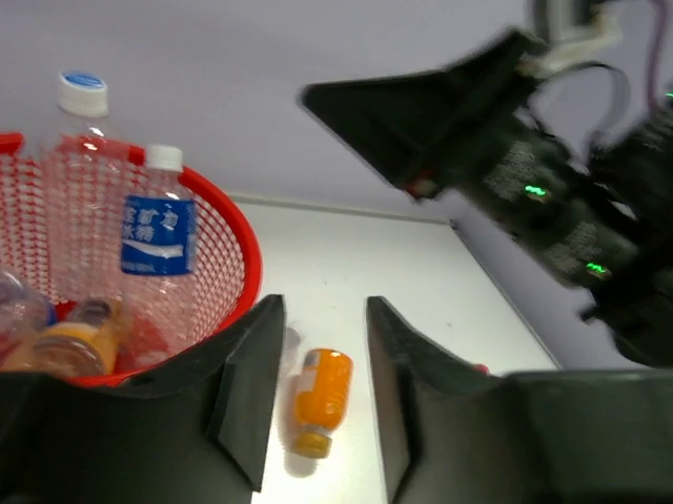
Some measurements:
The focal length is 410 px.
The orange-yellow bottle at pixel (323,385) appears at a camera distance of 47.6 centimeters.
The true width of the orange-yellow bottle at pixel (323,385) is 5.9 centimeters.
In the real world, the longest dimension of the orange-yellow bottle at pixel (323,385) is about 12.1 centimeters.
